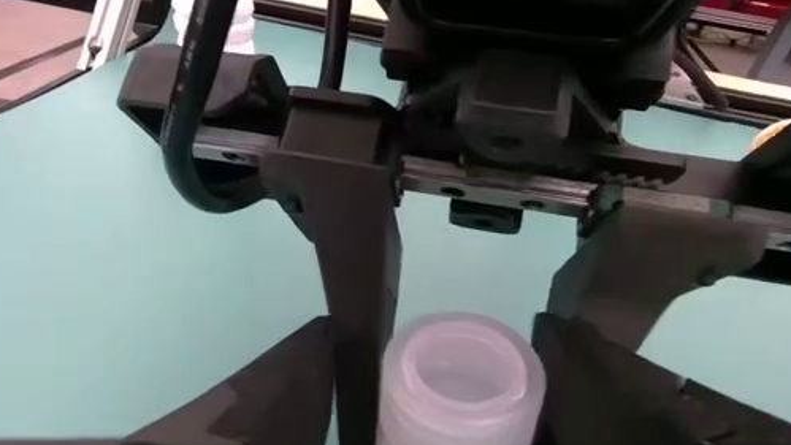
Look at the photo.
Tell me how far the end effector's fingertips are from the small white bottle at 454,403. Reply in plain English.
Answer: The gap from the gripper tips to the small white bottle at 454,403 is around 2.0cm.
